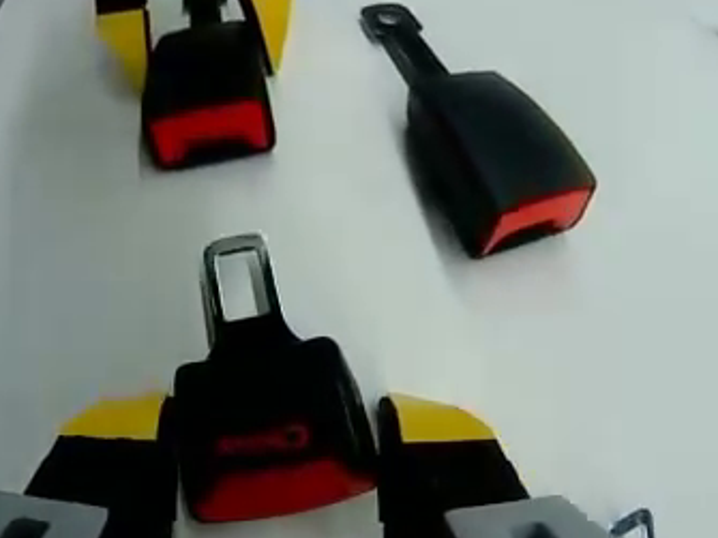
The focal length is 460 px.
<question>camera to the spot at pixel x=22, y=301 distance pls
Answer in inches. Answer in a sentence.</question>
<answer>The camera is separated from the spot at pixel x=22, y=301 by 5.7in.</answer>
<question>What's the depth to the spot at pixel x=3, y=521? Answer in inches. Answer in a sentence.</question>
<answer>The range from the camera to the spot at pixel x=3, y=521 is 1.8in.</answer>
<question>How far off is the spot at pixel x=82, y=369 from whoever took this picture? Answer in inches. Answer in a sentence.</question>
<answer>From the viewpoint of this photo, the spot at pixel x=82, y=369 is 5.4in away.</answer>
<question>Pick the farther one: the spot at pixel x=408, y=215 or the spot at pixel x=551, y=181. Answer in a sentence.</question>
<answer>Measured from the camera, the farther of the spot at pixel x=408, y=215 and the spot at pixel x=551, y=181 is the spot at pixel x=408, y=215.</answer>
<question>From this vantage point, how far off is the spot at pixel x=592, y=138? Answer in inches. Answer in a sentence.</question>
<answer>The distance between the lens and the spot at pixel x=592, y=138 is 8.0in.</answer>
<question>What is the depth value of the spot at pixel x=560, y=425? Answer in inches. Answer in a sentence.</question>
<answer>In camera coordinates, the spot at pixel x=560, y=425 has a depth of 5.6in.</answer>
